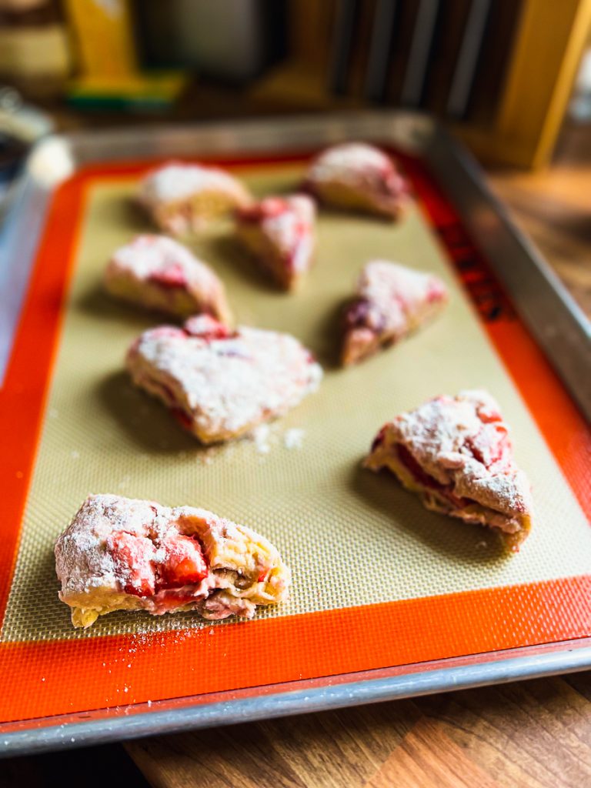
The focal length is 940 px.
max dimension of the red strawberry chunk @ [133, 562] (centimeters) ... 2.8
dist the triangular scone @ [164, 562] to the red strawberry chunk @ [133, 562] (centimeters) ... 1.2
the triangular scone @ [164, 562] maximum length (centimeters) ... 9.5
